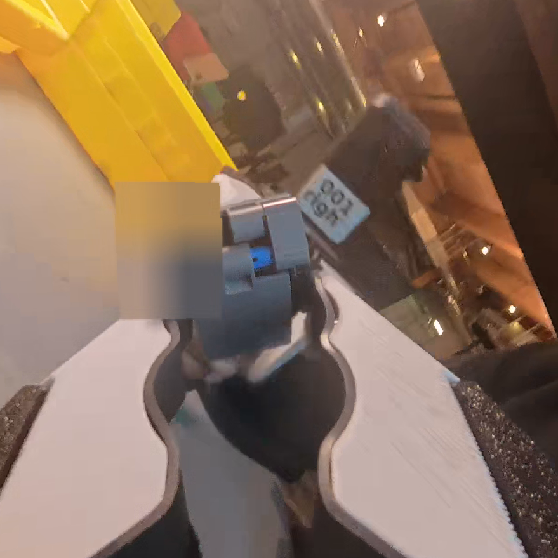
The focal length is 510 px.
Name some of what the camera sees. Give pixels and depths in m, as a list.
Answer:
- small grey brick assembly [262,251]: 0.120 m

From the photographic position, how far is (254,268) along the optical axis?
0.119 m

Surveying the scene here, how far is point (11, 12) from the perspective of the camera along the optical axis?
347mm

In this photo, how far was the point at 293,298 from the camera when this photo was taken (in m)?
0.128

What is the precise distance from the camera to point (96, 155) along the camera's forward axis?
48.9 centimetres

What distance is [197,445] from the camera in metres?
0.328

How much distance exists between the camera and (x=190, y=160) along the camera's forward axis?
0.488 metres

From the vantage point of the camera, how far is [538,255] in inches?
182.95
